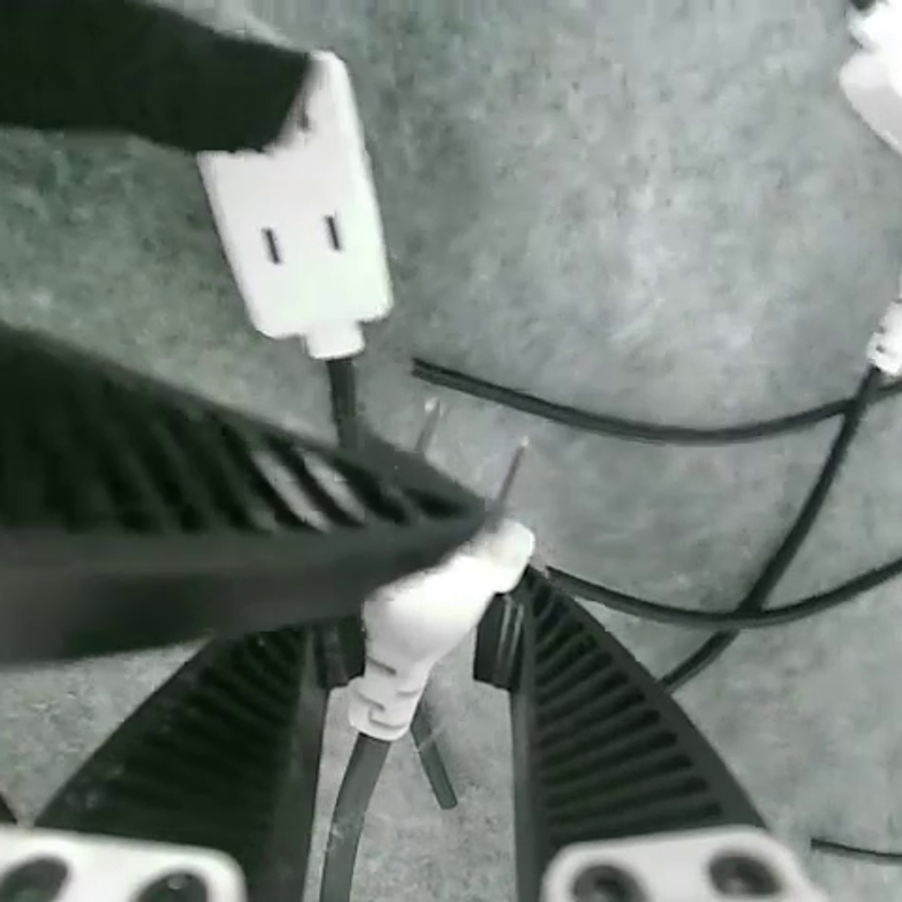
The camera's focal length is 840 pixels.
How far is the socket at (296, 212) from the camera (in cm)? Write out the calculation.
True size ≈ 3.0 cm
Endpoints: (219, 231), (374, 194)
Apparent size = √((374 - 219)² + (231 - 194)²) = 159 px
Distance = focal length × true size / apparent size = 840 × 3.0 / 159 = 15.8 cm
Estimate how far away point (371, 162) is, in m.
0.18
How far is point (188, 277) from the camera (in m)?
0.18
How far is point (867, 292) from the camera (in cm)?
19.9
